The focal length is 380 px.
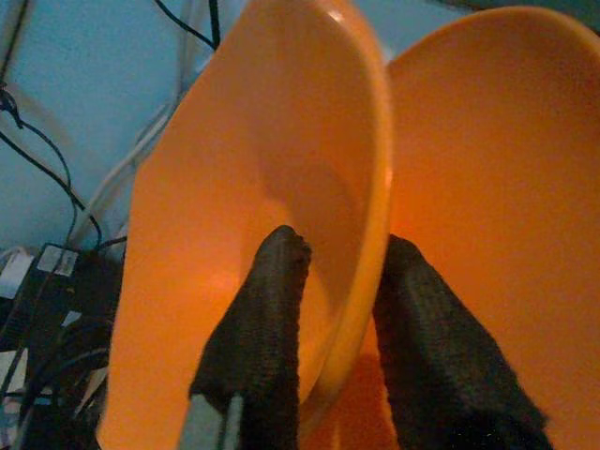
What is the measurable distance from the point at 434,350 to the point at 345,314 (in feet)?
0.06

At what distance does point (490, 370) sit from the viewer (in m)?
0.06

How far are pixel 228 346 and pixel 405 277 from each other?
3.5 centimetres

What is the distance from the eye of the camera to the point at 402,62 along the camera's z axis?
0.14 metres

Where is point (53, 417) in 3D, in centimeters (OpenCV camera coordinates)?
(-20.0, 14.7, 30.2)

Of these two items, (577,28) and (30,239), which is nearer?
(577,28)

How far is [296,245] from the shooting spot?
0.294ft

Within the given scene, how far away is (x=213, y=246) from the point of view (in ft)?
0.69

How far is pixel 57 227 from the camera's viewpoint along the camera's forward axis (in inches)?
18.13

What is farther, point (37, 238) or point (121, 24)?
point (37, 238)

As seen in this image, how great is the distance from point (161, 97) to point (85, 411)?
0.973 feet

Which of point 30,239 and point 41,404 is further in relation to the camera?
point 30,239

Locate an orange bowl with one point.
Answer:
(263, 187)

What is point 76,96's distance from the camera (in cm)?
37.2

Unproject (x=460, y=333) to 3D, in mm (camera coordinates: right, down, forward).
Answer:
(26, 17, 64)

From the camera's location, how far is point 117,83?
0.37m

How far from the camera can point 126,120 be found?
1.310 ft

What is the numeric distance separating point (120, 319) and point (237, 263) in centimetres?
7.9
